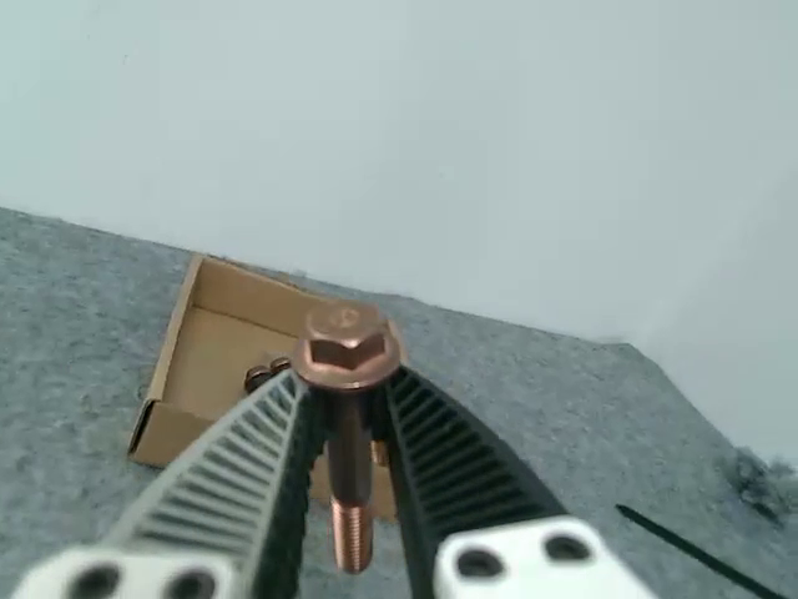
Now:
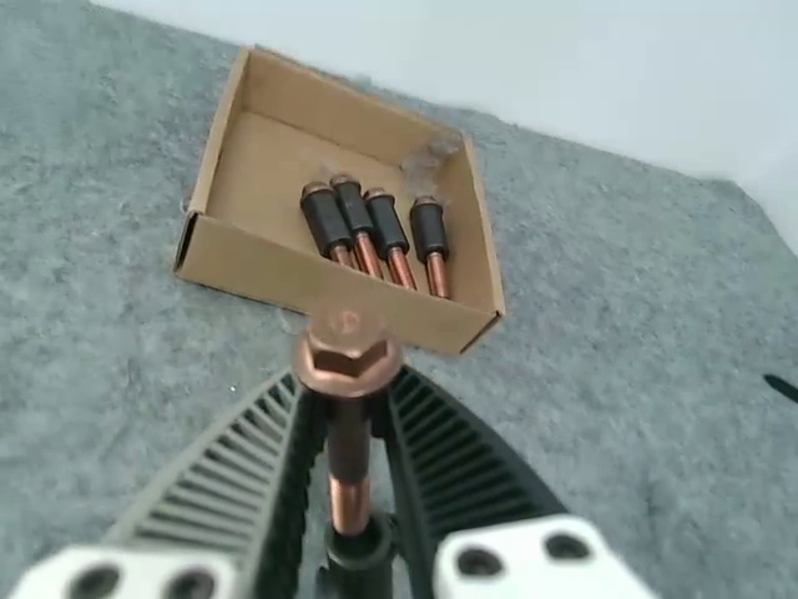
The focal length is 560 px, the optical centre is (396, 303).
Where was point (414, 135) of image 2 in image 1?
hidden
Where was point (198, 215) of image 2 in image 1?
[155, 402]
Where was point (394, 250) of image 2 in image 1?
hidden
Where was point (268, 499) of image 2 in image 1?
on the gripper
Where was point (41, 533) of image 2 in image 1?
out of view
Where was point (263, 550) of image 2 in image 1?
on the gripper
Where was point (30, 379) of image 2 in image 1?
out of view
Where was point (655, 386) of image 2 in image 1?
hidden
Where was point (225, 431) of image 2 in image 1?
on the gripper
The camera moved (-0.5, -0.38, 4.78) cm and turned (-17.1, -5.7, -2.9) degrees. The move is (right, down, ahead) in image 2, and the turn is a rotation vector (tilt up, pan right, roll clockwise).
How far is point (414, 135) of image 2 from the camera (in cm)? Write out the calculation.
In image 1: hidden, so can't triangulate
Depth by eye ~ 41.3 cm
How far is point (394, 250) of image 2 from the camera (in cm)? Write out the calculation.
In image 1: hidden, so can't triangulate
Depth by eye ~ 35.3 cm
